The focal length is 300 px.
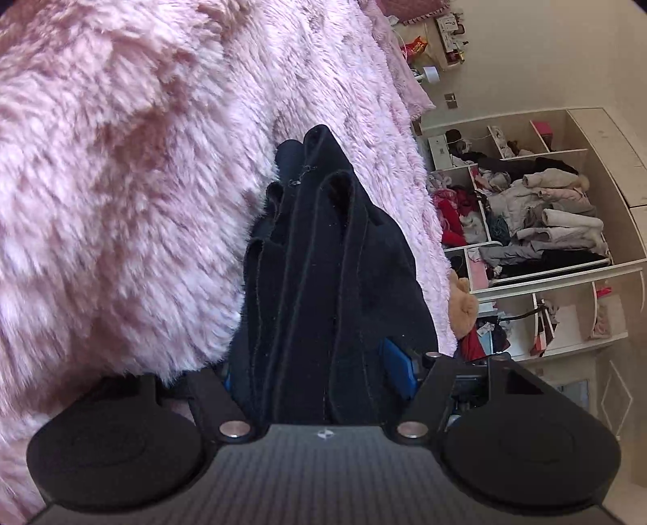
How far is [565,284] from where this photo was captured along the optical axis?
1.482 metres

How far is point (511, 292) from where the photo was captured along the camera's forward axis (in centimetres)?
167.6

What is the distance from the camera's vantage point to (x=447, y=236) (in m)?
2.050

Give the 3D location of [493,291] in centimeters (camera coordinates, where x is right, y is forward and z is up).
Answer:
(109.6, 174.0, -14.2)

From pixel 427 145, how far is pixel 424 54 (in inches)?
43.78

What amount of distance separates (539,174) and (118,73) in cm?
255.7

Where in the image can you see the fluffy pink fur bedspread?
(121, 181)

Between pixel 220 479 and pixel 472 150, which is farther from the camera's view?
pixel 472 150

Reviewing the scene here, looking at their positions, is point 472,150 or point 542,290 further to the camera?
point 472,150

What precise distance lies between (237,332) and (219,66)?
9.4 centimetres

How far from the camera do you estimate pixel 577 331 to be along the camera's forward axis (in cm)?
160.1

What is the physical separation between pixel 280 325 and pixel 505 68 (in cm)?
281.2

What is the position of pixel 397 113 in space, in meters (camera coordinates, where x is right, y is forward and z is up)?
(0.135, 0.490, 0.285)

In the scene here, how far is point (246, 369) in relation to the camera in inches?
3.42

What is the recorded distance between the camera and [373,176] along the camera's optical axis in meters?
0.238

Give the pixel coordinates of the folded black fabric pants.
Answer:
(323,282)

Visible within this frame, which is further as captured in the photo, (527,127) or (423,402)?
(527,127)

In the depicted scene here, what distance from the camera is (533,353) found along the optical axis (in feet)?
5.628

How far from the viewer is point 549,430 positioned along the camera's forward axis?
0.157ft
